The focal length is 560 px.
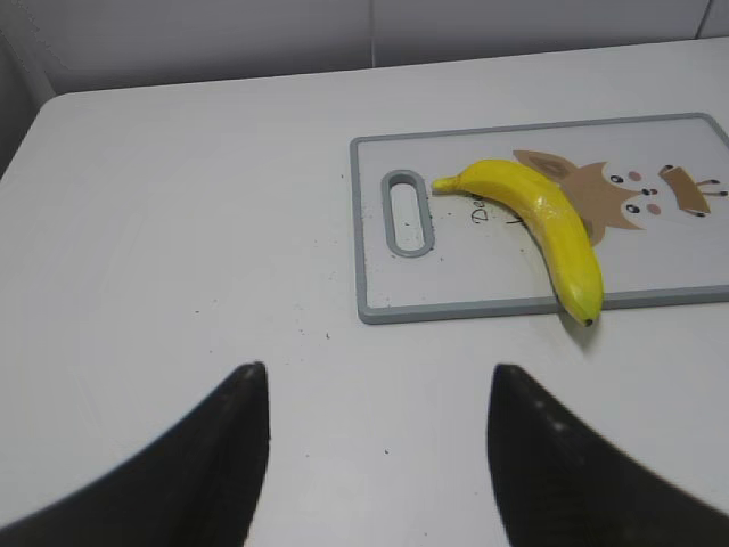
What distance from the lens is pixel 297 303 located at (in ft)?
1.46

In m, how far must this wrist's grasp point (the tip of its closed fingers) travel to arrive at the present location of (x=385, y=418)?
0.27

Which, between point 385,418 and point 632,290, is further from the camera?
point 632,290

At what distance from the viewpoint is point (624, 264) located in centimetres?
44.6

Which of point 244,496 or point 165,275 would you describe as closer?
point 244,496

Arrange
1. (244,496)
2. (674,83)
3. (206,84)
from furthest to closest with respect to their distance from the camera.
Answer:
(206,84) > (674,83) > (244,496)

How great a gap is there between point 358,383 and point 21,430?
9.10 inches

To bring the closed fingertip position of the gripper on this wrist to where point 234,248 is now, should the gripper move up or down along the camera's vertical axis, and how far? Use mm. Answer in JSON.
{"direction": "up", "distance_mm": 39}

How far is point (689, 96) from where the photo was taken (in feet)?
1.97

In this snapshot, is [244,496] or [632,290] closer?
[244,496]

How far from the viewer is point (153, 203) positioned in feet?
1.75

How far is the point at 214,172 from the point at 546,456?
1.704 ft

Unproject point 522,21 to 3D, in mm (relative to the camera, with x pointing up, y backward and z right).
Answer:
(281, -671, 183)

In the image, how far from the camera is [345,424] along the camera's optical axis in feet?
1.23

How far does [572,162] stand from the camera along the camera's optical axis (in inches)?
21.00

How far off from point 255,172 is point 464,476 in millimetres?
349

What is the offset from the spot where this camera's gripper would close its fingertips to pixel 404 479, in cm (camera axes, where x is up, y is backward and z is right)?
(-10.5, -22.7, 2.0)

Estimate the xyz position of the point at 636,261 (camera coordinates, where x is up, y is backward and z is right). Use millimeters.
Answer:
(-4, -448, 213)

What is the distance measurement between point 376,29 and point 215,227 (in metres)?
0.33

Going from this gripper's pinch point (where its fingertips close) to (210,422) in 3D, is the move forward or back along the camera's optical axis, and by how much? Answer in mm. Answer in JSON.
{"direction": "back", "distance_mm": 30}

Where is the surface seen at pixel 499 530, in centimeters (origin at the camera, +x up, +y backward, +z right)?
(-15.8, -32.5, 7.5)

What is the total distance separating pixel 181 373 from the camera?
1.336ft

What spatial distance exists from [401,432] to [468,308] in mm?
110

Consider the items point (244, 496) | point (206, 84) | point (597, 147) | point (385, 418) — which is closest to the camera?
point (244, 496)

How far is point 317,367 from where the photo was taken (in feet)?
1.32

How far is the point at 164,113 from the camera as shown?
2.089ft

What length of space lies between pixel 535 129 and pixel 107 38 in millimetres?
504
